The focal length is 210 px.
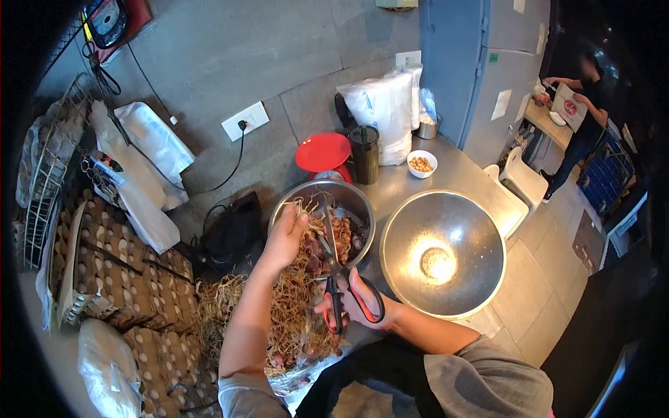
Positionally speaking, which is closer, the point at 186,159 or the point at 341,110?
the point at 186,159

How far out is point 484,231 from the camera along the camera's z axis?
1.659 feet

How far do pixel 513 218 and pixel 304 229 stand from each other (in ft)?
2.466

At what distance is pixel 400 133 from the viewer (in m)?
0.659

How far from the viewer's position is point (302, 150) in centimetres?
63.1

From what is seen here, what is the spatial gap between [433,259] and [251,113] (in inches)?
25.98

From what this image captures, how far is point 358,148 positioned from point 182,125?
51.4 centimetres

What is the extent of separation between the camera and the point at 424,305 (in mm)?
468

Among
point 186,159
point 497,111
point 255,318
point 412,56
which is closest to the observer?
point 255,318

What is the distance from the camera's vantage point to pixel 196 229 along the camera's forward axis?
2.173ft

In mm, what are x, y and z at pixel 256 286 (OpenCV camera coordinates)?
(-125, 111, 297)

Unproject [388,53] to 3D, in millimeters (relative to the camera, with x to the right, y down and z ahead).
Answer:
(166, -529, 540)

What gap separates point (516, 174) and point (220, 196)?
6.018ft

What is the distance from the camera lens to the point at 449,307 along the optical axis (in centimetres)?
44.7

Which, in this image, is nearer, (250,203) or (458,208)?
(458,208)

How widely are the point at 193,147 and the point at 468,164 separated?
38.34 inches

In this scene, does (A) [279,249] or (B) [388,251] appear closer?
(A) [279,249]

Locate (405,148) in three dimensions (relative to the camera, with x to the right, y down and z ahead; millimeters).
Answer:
(238, -231, 708)

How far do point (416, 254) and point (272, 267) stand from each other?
43.1 cm

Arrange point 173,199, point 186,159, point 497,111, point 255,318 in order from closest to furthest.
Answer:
point 255,318
point 186,159
point 173,199
point 497,111

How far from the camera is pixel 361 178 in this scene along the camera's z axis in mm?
726

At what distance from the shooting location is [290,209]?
36.3 centimetres

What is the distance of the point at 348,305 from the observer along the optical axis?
0.359 meters
